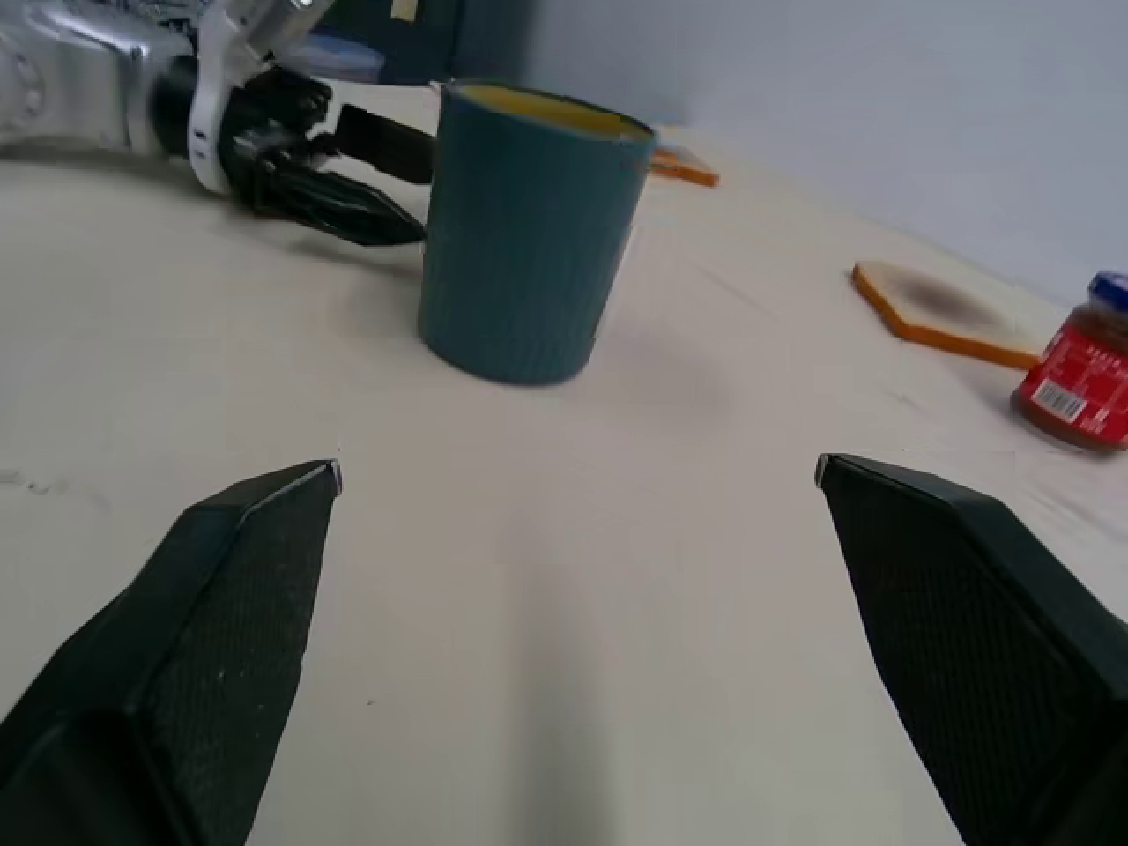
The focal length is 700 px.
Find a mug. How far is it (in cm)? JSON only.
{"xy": [529, 230], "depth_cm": 23.3}
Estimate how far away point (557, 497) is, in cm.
21.6
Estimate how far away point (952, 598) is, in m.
0.072
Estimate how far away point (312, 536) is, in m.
0.093
